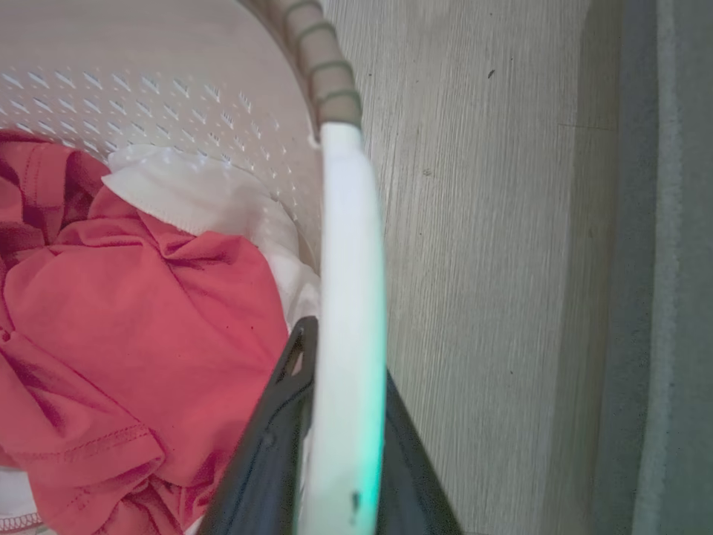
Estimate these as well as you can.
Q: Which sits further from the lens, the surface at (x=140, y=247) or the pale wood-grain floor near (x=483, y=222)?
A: The pale wood-grain floor near (x=483, y=222) is further.
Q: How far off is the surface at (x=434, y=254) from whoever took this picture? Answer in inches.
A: It's 11.6 in away.
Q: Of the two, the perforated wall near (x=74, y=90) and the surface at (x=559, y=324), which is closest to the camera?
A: I'd say the perforated wall near (x=74, y=90).
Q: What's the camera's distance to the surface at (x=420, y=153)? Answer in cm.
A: Maybe 30.6 cm.
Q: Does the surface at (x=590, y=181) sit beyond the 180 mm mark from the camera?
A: yes
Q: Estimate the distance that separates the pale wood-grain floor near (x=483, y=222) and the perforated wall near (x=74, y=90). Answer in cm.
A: Around 27.1 cm, point to point.
